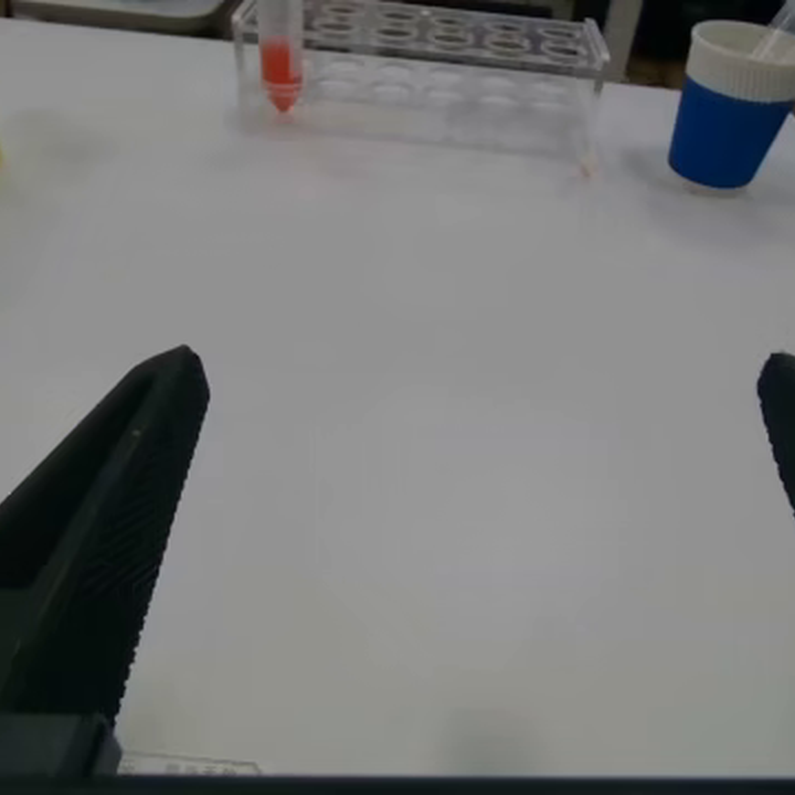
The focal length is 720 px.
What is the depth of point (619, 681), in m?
0.23
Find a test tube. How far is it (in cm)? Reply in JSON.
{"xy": [285, 62], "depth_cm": 46.4}
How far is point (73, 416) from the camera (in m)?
0.30
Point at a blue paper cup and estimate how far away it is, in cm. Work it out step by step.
Position in the image: (740, 91)
Edge pixels: (684, 97), (786, 116)
Span in pixels = sqrt((786 - 684)^2 + (116 - 97)^2) = 104 px
True span: about 6.3 cm
Distance from the camera = focal length * true span / span in pixels = 720 * 6.3 / 104 = 43.6 cm
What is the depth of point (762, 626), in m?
0.26
